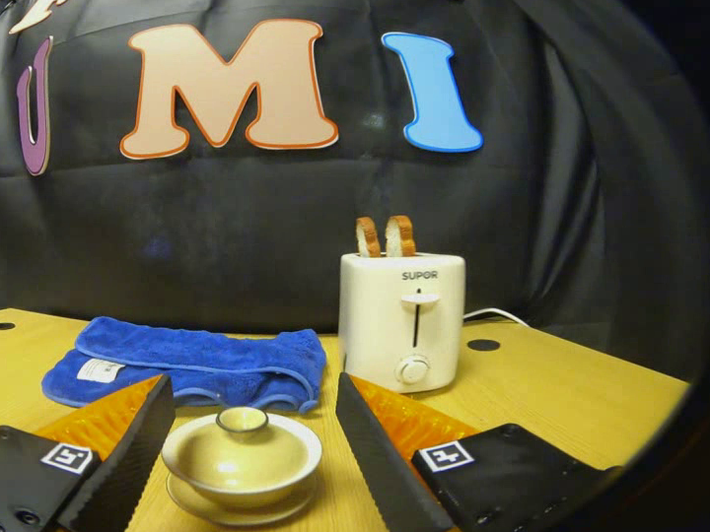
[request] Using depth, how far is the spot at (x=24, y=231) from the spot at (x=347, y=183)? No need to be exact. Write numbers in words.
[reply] sixty-seven centimetres
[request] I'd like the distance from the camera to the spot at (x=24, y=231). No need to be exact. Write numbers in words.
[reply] thirty-seven centimetres
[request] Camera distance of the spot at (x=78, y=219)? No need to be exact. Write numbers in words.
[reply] forty centimetres
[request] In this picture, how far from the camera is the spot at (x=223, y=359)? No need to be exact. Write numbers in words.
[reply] thirty-two centimetres
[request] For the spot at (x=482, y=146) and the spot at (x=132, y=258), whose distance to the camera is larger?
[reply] the spot at (x=482, y=146)
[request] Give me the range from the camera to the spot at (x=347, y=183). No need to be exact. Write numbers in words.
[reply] fifty centimetres
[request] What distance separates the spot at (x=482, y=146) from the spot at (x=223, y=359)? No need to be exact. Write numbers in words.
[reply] fifty-nine centimetres
